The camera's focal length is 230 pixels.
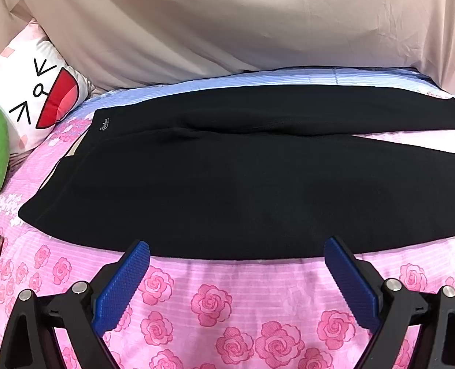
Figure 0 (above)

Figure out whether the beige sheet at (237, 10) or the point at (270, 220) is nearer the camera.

The point at (270, 220) is the nearer one.

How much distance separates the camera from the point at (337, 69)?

Around 42.4 cm.

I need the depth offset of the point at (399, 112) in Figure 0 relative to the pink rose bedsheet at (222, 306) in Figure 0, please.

The point at (399, 112) in Figure 0 is farther by 12.4 cm.

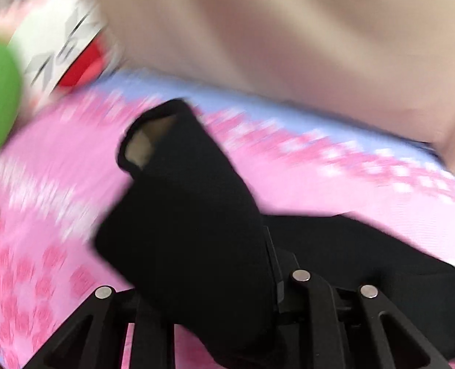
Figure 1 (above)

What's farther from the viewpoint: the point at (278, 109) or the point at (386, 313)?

The point at (278, 109) is further.

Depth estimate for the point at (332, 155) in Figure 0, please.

Looks like 24.3 cm.

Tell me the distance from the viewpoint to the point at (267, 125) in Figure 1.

Around 43.4 cm.

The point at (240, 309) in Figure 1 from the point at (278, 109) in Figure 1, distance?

Approximately 48.3 cm.

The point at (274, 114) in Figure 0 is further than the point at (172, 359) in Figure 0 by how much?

Something like 15.5 cm.

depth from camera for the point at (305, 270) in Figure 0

About 17.2 cm.

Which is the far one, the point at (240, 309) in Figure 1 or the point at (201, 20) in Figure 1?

The point at (201, 20) in Figure 1 sits farther back.

